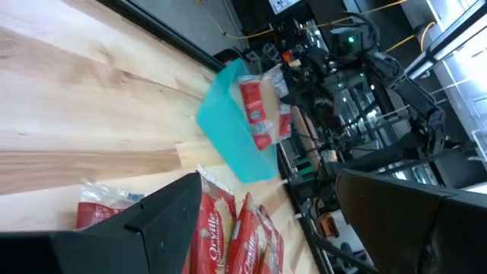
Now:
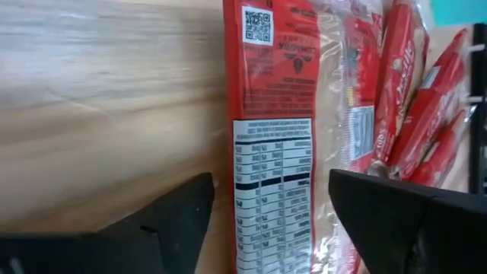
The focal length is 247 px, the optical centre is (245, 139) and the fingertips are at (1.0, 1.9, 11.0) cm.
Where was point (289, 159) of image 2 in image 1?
out of view
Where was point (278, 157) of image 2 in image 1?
out of view
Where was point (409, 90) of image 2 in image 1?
[224, 243]
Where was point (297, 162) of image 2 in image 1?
out of view
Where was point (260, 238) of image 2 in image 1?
out of view
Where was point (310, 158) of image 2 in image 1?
out of view
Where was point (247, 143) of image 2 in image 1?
out of view
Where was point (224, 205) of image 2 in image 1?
out of view
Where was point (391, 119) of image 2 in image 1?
[210, 272]
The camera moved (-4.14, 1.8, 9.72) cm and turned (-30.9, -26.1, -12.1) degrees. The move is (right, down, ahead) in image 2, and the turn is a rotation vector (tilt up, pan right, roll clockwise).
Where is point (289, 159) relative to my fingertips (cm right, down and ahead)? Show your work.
Same point in image 1: out of view, so can't triangulate
Depth ≈ 10.6 cm
Right of the camera = (x − centre x) × depth ÷ focal length = (289 − 245) × 10.6 ÷ 247 = 1.9 cm
Down from the camera = (y − centre y) × depth ÷ focal length = (159 − 139) × 10.6 ÷ 247 = 0.9 cm
From the fingertips = (right, down, depth) − fingertips = (1.9, 0.9, 10.6) − (1.0, 1.9, 11.0) = (0.9, -1.0, -0.4) cm
Between the fingers? maybe
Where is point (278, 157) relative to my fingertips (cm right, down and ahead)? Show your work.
Same point in image 1: out of view, so can't triangulate
Depth ≈ 10.2 cm
Right of the camera = (x − centre x) × depth ÷ focal length = (278 − 245) × 10.2 ÷ 247 = 1.4 cm
Down from the camera = (y − centre y) × depth ÷ focal length = (157 − 139) × 10.2 ÷ 247 = 0.7 cm
From the fingertips = (right, down, depth) − fingertips = (1.4, 0.7, 10.2) − (1.0, 1.9, 11.0) = (0.4, -1.2, -0.8) cm
Between the fingers? maybe
